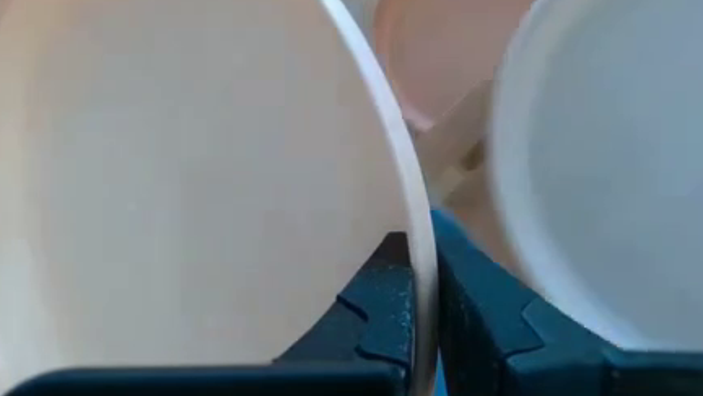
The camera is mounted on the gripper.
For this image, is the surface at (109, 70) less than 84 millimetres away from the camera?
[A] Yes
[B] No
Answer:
B
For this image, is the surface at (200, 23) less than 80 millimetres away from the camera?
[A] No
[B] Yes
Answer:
A
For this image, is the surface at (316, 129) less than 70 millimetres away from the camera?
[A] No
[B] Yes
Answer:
A
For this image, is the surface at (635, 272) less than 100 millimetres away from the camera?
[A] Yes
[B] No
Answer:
B
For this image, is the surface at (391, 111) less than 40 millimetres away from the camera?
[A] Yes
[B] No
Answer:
B
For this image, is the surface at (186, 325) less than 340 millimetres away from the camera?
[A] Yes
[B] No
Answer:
A
